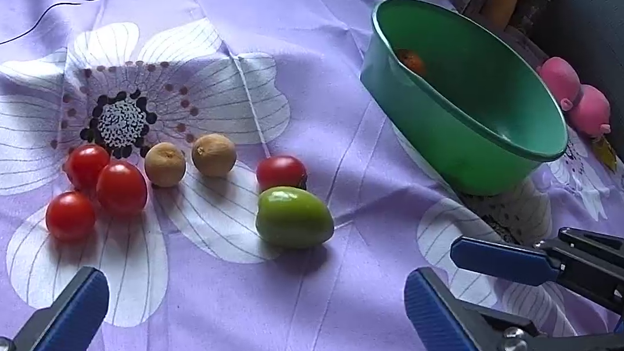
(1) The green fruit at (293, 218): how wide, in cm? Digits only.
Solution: 4.3
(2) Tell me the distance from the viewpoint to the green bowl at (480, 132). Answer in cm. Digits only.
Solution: 18.7
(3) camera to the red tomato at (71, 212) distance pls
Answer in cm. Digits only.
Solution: 16.6
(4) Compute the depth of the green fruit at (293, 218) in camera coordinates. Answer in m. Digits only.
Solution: 0.185
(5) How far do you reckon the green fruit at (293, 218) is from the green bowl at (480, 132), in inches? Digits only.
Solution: 5.0
